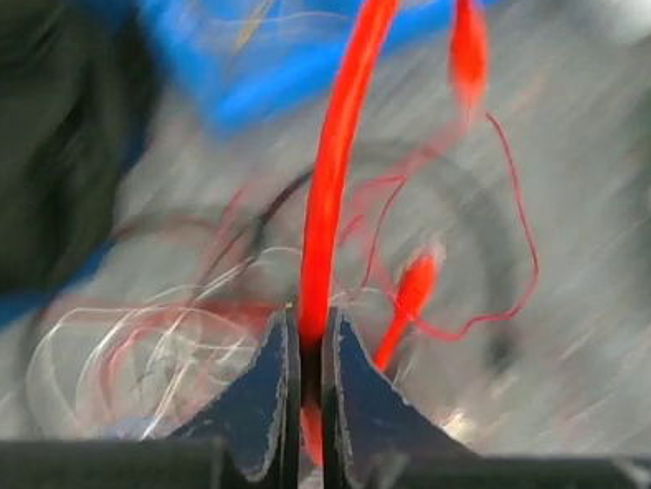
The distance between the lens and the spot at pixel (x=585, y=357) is 47.7 centimeters.
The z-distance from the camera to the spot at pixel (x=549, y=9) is 56.2 centimeters.
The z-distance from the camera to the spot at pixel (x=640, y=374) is 47.4 centimeters.
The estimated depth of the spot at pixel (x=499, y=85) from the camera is 54.0 centimeters.
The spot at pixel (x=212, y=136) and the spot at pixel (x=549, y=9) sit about 31.3 centimeters from each other.
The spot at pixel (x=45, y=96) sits 37.4 centimeters from the camera.
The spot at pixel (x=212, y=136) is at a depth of 52.4 centimeters.
